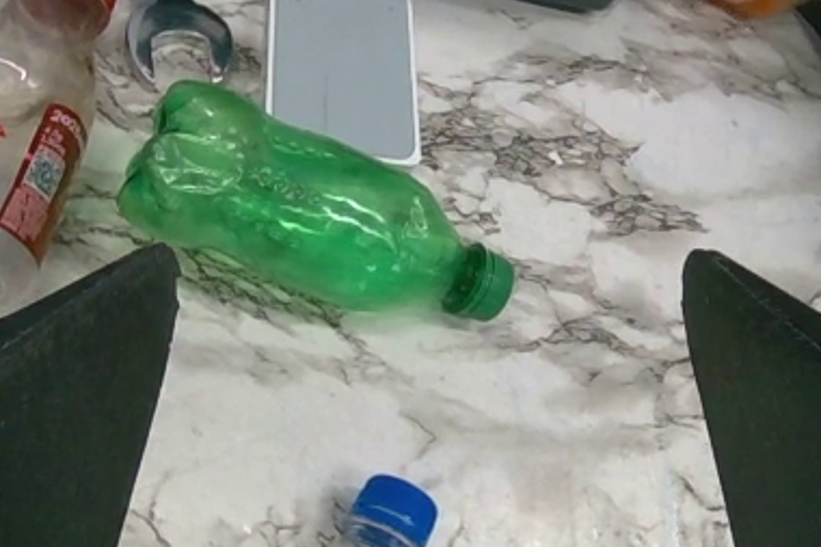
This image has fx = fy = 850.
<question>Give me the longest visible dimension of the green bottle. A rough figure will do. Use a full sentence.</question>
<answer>A ruler laid along the green bottle would read about 16 cm.</answer>
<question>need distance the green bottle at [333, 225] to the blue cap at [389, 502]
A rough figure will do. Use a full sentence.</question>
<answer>In the real scene, the green bottle at [333, 225] and the blue cap at [389, 502] are separated by 10 cm, point to point.</answer>
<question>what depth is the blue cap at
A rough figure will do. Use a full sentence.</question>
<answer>From the viewpoint of this photo, the blue cap is 30 cm away.</answer>
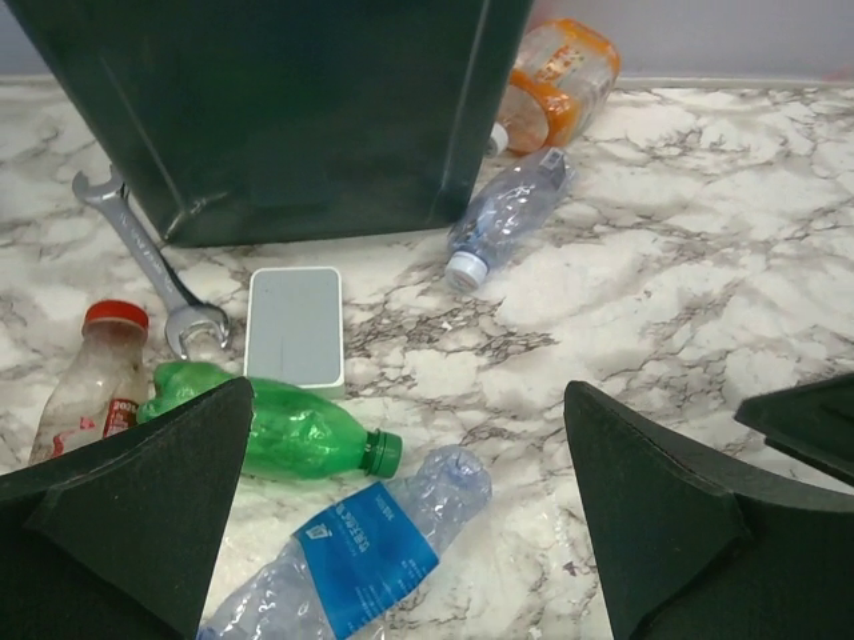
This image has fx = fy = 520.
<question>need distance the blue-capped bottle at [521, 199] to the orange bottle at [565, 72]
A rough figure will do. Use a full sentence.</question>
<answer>In the real scene, the blue-capped bottle at [521, 199] and the orange bottle at [565, 72] are separated by 16 cm, point to point.</answer>
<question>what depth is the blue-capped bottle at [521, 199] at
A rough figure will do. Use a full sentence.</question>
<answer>From the viewpoint of this photo, the blue-capped bottle at [521, 199] is 45 cm away.</answer>
